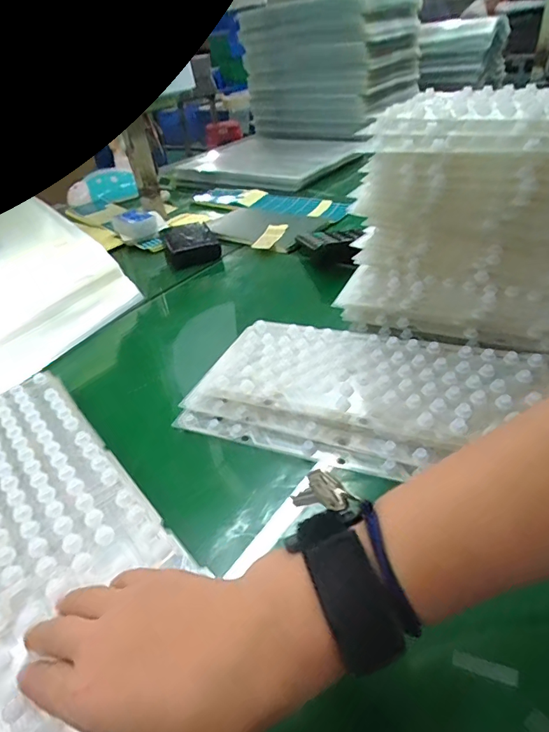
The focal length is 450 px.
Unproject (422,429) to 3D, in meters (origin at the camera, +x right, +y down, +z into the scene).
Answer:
(0.115, 0.050, 0.356)

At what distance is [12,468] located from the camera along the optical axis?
370 mm

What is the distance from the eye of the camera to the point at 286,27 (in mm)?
1015

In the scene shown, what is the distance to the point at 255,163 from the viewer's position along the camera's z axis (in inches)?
46.52

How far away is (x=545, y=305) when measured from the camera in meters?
0.40

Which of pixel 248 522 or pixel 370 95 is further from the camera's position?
pixel 370 95

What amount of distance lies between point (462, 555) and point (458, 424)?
197 millimetres

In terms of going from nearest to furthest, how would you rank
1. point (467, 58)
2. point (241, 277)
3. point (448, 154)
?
point (448, 154) < point (241, 277) < point (467, 58)

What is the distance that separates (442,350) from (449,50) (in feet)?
3.40

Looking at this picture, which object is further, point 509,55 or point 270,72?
point 509,55

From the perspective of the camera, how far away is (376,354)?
17.01 inches

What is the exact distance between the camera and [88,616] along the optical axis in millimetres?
225

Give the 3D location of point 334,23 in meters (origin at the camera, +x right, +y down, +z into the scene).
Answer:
(0.127, -0.732, 0.957)

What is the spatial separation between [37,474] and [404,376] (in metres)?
0.31

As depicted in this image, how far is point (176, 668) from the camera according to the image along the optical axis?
0.573 ft

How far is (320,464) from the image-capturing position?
1.219 feet

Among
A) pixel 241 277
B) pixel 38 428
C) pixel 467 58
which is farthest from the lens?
pixel 467 58

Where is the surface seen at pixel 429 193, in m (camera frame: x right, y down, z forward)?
(0.128, -0.143, 0.374)

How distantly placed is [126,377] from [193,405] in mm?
620

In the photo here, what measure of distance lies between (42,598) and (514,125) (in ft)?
1.51

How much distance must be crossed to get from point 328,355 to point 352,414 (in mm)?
78

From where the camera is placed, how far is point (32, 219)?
55.0 centimetres

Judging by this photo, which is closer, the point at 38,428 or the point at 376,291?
the point at 38,428
